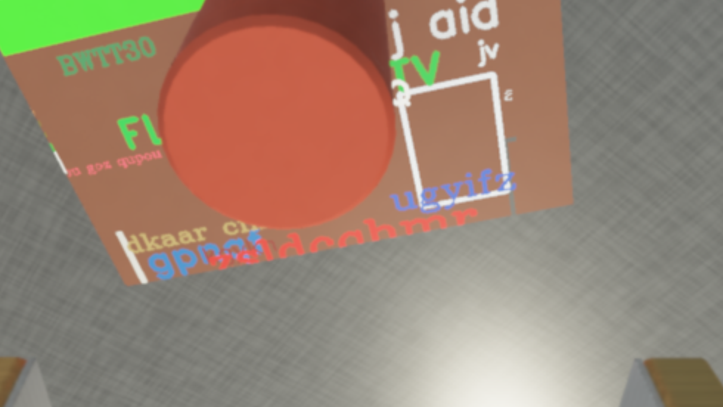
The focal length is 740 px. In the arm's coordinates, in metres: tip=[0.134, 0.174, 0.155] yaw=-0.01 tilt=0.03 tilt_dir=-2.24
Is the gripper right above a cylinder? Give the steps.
Cylinder: pixel (284, 80)
Going straight down, the gripper lands at: (346, 77)
Error right in the image ≈ -0.010 m
Error up in the image ≈ 0.029 m
Image right, in the arm's axes = (cos(yaw), sin(yaw)) = (cos(-0.01), sin(-0.01)) = (1.000, -0.010)
Image up, in the arm's axes = (-sin(yaw), cos(yaw)) = (0.010, 1.000)
Move = error right × image right + error up × image up = -0.010 × (1.000, -0.010) + 0.029 × (0.010, 1.000) = (-0.010, 0.029) m
Goal = tip + move = (0.134, 0.174) + (-0.010, 0.029) = (0.124, 0.203) m
Length of the move = √((-0.010)² + 0.029²) = 0.031 m
Lined up (within 0.02 m)? 0.031 ≥ 0.02, so no
